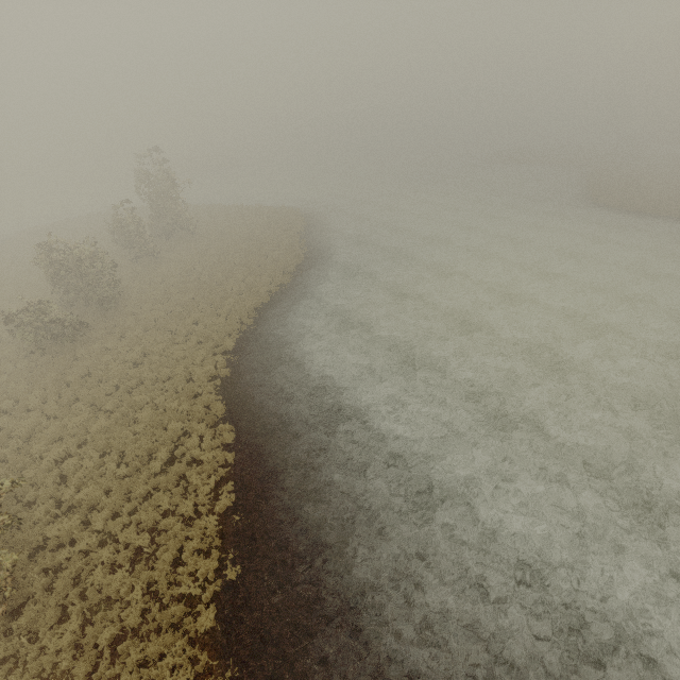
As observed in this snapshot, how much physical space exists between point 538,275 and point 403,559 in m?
23.6

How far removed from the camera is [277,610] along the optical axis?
9375 mm

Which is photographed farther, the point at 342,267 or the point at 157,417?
the point at 342,267

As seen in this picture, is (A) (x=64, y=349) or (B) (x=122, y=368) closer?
(B) (x=122, y=368)

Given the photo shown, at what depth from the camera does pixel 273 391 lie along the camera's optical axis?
16.4m

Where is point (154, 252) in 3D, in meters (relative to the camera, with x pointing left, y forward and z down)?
(15.65, 28.70, -7.40)

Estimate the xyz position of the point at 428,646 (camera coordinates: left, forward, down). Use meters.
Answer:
(-2.27, 8.71, 7.85)

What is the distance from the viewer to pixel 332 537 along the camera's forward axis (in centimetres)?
1091

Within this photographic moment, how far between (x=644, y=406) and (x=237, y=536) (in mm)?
17763

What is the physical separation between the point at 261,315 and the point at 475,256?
19.0 meters

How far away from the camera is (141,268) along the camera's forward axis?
2812cm

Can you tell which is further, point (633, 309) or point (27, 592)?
point (633, 309)

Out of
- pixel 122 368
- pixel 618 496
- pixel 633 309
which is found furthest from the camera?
pixel 633 309

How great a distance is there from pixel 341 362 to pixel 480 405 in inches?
278

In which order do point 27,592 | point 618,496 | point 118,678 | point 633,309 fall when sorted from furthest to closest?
point 633,309, point 618,496, point 27,592, point 118,678

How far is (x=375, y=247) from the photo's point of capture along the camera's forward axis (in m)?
31.3

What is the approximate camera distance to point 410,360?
18125 millimetres

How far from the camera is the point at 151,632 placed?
29.7 ft

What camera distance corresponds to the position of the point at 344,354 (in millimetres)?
18656
